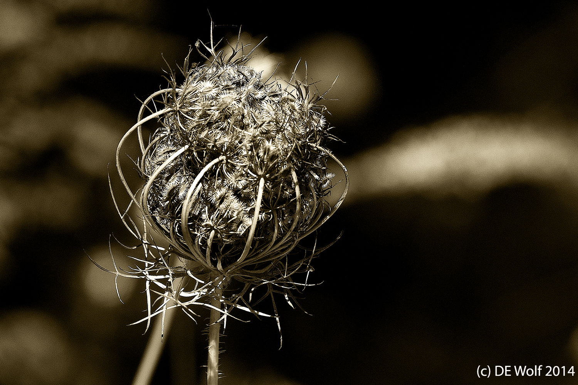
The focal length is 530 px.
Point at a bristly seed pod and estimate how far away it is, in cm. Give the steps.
Position in the image: (230, 179)
Opposite edges: (207, 302), (251, 52)
Apparent span = sqrt((251 - 207)**2 + (302 - 52)**2) = 254 px
Actual span ~ 4.5 cm
Distance = focal length * actual span / apparent span = 530 * 4.5 / 254 = 9.4 cm
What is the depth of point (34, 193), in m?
0.123
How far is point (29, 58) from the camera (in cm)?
12.2
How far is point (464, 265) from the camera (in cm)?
12.7
